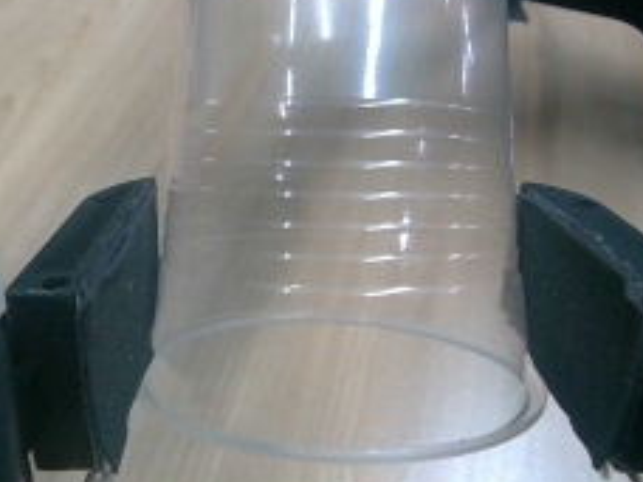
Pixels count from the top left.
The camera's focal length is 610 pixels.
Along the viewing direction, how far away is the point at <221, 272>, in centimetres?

8 cm

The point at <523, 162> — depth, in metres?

0.32 m

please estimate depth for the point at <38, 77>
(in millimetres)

323 mm

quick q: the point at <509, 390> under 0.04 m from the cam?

no

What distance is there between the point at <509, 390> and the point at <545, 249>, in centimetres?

2 cm

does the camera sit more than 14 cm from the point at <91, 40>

yes

